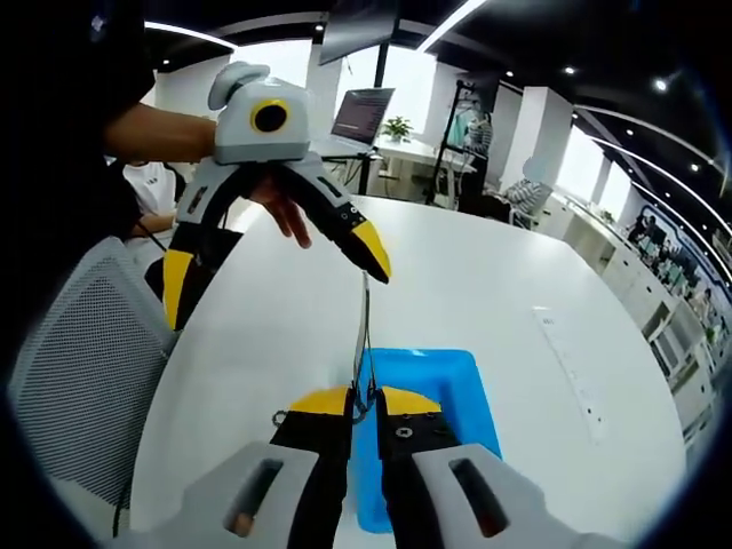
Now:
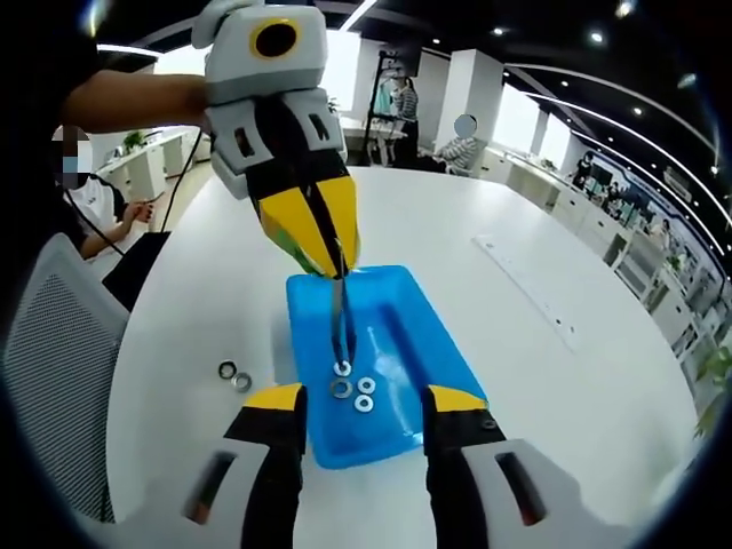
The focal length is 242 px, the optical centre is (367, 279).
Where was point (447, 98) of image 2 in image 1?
[517, 135]
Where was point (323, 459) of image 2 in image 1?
[365, 523]
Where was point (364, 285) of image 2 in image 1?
[429, 363]
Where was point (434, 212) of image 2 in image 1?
[499, 274]
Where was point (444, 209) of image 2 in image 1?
[509, 272]
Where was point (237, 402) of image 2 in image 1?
hidden
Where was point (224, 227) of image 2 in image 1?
[291, 255]
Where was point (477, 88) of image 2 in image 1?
[546, 128]
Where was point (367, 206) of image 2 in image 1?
[437, 259]
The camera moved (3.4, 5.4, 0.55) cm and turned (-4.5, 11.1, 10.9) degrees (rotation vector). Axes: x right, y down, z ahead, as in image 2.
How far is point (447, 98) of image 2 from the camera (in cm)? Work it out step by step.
Match in image 1: (517, 135)
Lens distortion: too large to triangulate
Depth ≈ 316.6 cm
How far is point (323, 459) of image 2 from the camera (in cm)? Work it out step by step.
Match in image 1: (365, 523)
Lens distortion: too large to triangulate
Depth ≈ 10.7 cm
